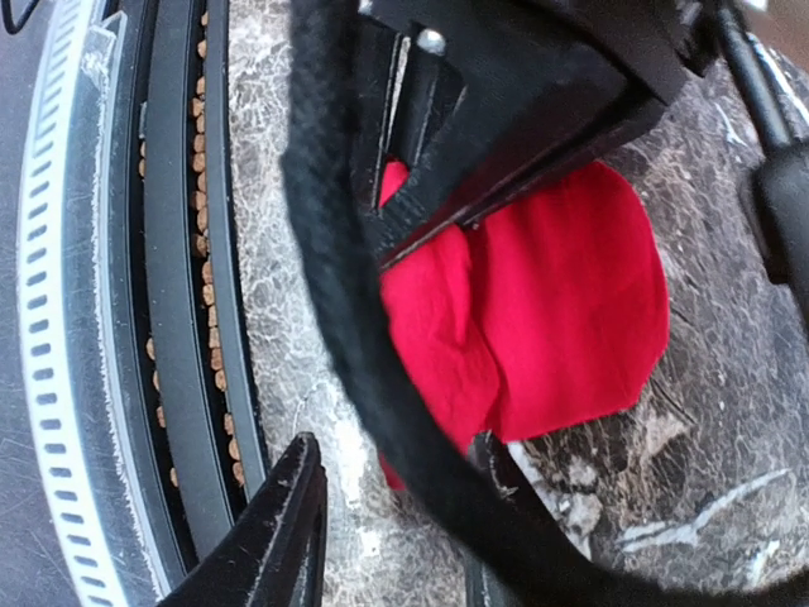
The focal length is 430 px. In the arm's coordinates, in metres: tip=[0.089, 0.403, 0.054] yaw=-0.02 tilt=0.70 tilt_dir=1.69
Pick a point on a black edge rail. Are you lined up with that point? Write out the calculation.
Black edge rail: at (240, 395)
Where the gripper would land, going straight down: (416, 420)
Offset right in the picture ≈ -0.057 m
Offset up in the picture ≈ 0.005 m
Picture right, in the arm's axes = (cos(yaw), sin(yaw)) = (cos(-0.02), sin(-0.02)) = (1.000, -0.020)
Picture up, in the arm's axes = (-sin(yaw), cos(yaw)) = (0.020, 1.000)
Move = offset right × picture right + offset up × picture up = -0.057 × (1.000, -0.020) + 0.005 × (0.020, 1.000) = (-0.057, 0.006) m
New position = tip + move = (0.089, 0.403) + (-0.057, 0.006) = (0.032, 0.409) m
Length of the move = √((-0.057)² + 0.006²) = 0.057 m
Lined up (within 0.02 m)? 0.057 ≥ 0.02, so no
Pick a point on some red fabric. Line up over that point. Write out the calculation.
Red fabric: at (529, 316)
Where the gripper would land, going straight down: (416, 420)
Offset right in the picture ≈ 0.032 m
Offset up in the picture ≈ 0.030 m
Picture right, in the arm's axes = (cos(yaw), sin(yaw)) = (cos(-0.02), sin(-0.02)) = (1.000, -0.020)
Picture up, in the arm's axes = (-sin(yaw), cos(yaw)) = (0.020, 1.000)
Move = offset right × picture right + offset up × picture up = 0.032 × (1.000, -0.020) + 0.030 × (0.020, 1.000) = (0.033, 0.029) m
New position = tip + move = (0.089, 0.403) + (0.033, 0.029) = (0.122, 0.432) m
Length of the move = √(0.033² + 0.029²) = 0.044 m
Lined up before the move (within 0.02 m)? 0.044 ≥ 0.02, so no
